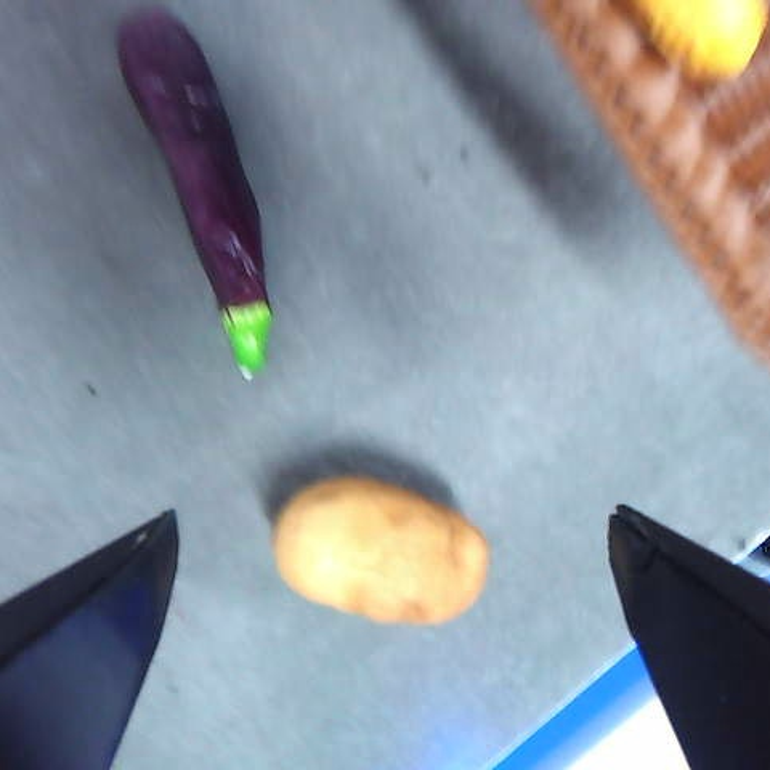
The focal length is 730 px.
Consider two statements: the eggplant at pixel (164, 64) is to the right of the potato at pixel (363, 546), and the eggplant at pixel (164, 64) is to the left of the potato at pixel (363, 546). Which statement holds, the second claim or the first claim?
Answer: The second claim
If you removed whichever of the potato at pixel (363, 546) or the eggplant at pixel (164, 64) is further left in the image, which would remain?
Answer: The potato
Which way, left or right, should you tell someone standing behind the camera and facing the same way to turn so the wicker basket at pixel (765, 167) is straight ahead?
Answer: Right
If you index the photo as a matrix with rows counted from the top, does the potato at pixel (363, 546) sit in an earlier row than the eggplant at pixel (164, 64)?
Answer: No
